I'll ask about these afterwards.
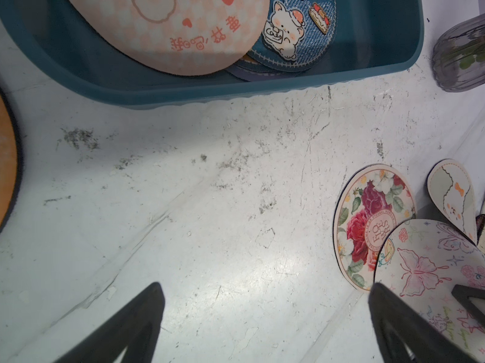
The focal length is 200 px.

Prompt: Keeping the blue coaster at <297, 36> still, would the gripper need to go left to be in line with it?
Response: no

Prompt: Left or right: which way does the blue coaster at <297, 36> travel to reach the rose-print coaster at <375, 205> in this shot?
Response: right

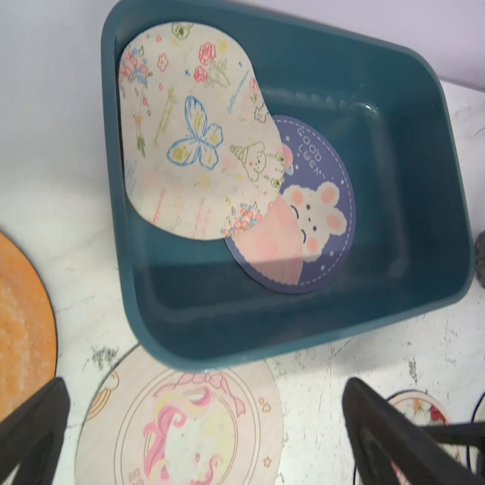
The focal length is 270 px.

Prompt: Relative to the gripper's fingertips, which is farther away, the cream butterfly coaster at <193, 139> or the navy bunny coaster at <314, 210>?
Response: the navy bunny coaster

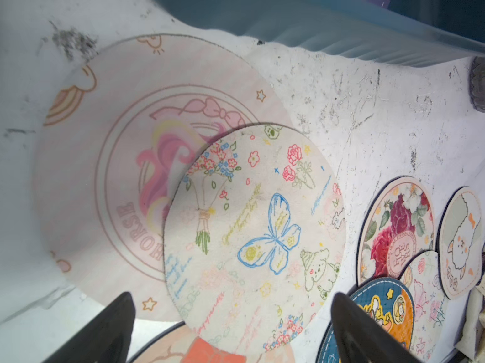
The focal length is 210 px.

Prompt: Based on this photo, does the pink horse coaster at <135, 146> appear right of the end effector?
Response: no

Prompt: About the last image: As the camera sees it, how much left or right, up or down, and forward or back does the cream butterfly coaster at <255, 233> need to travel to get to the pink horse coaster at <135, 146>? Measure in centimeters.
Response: 7.6 cm to the left, 5.9 cm up, 4.3 cm back

